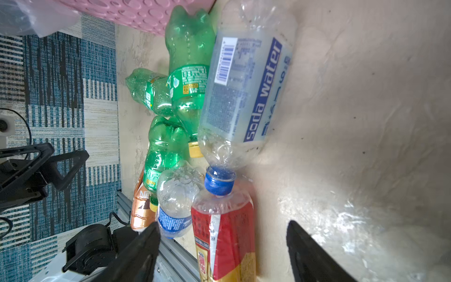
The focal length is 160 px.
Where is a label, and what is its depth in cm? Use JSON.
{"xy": [187, 80], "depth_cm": 16.9}
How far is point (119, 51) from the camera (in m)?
0.581
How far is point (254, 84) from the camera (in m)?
0.118
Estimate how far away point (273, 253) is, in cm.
16.4
